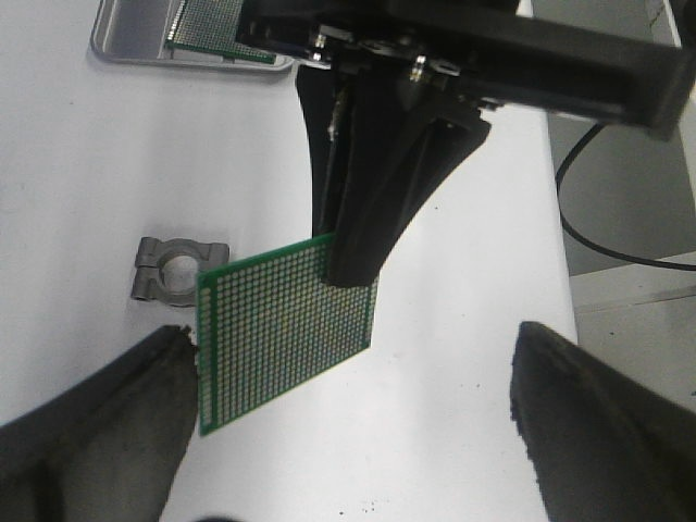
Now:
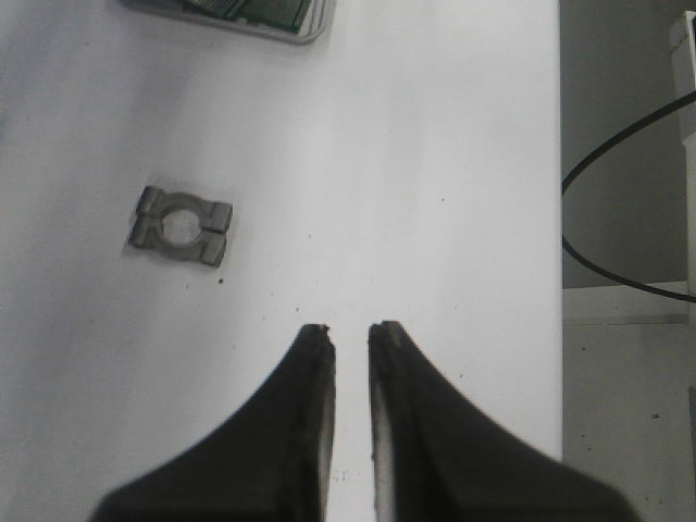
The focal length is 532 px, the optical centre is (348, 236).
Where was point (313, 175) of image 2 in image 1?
[305, 203]
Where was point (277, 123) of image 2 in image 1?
[264, 156]
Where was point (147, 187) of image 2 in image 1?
[143, 238]
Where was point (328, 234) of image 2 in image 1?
hidden
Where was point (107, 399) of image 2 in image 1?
hidden
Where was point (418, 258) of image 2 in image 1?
[419, 273]
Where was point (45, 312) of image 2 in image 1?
[58, 374]
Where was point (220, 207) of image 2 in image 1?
[216, 248]
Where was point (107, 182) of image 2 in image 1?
[104, 237]
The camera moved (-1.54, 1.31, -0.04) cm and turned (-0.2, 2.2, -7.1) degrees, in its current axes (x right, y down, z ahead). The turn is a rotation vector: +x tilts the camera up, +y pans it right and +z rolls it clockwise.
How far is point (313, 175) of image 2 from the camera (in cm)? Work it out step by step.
In image 1: (305, 203)
Lens distortion: small
With the camera's turn undone = (305, 203) rotated by (0.2, -2.2, 7.1) degrees = (289, 195)
Disparity in x = 289 - 313 = -24 px
Pixels from centre = 289 - 348 = -59 px
Depth = (focal length * move right - pixels from centre * move ahead) / disparity = (532 * (-1.54) - (-59) * (-0.04)) / (-24) = (-819.28 - 2.36) / (-24) = -821.64 / (-24) = 34.2 cm
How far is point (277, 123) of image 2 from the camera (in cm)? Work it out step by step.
In image 1: (264, 156)
Lens distortion: small
With the camera's turn undone = (264, 156) rotated by (0.2, -2.2, 7.1) degrees = (254, 142)
Disparity in x = 254 - 277 = -23 px
Pixels from centre = 254 - 348 = -94 px
Depth = (focal length * move right - pixels from centre * move ahead) / disparity = (532 * (-1.54) - (-94) * (-0.04)) / (-23) = (-819.28 - 3.76) / (-23) = -823.04 / (-23) = 35.8 cm
